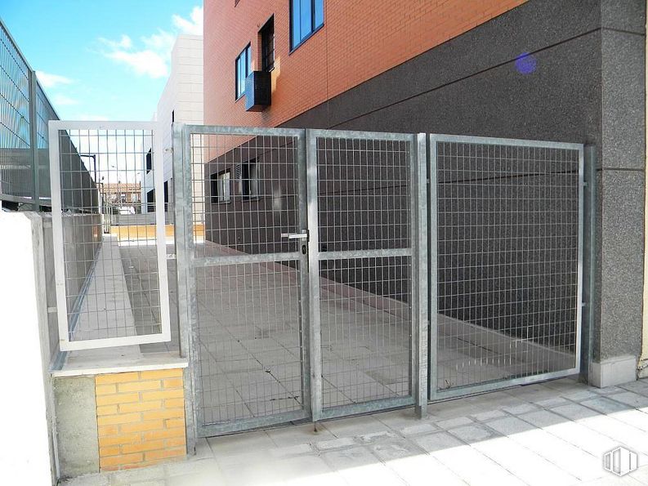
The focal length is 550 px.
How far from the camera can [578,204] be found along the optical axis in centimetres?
504

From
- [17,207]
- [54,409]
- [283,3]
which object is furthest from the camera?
[283,3]

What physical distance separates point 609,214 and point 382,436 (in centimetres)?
294

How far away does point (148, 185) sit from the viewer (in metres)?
4.40

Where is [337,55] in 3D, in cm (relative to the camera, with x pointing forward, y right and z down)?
(1080, 26, -369)

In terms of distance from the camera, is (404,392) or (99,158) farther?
(404,392)

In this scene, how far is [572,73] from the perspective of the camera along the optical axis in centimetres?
528

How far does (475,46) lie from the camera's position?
21.9 ft

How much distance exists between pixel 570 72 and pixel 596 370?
2.84 metres

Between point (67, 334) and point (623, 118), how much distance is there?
4.97 m

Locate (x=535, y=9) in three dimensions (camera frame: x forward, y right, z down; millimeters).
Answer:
(5719, 2211, -2441)

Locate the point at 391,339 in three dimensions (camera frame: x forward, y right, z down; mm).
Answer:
(7020, 870, 1236)

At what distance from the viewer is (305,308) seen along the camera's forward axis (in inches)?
163

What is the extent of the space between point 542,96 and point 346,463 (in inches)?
165

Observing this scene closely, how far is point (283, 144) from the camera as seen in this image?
12.9 meters

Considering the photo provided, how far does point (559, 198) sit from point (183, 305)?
12.6ft

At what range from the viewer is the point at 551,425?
417 cm

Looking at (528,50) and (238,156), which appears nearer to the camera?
(528,50)

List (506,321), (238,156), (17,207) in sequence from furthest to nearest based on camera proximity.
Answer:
(238,156), (506,321), (17,207)

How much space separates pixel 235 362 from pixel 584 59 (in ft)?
15.5

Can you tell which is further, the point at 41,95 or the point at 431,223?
the point at 41,95

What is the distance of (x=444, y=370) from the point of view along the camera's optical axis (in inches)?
221

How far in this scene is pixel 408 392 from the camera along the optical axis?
15.3ft
